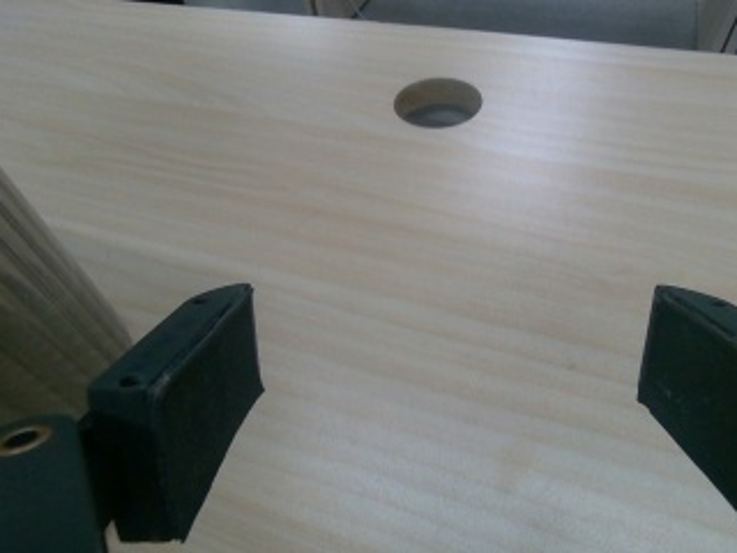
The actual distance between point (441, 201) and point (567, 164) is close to 65 mm.
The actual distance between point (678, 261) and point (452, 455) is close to 121 mm.
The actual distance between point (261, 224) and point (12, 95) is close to 228 mm.
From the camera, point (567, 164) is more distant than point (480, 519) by 87 mm.
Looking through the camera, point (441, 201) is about 229 mm away.
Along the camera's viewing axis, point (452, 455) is 160 mm out.
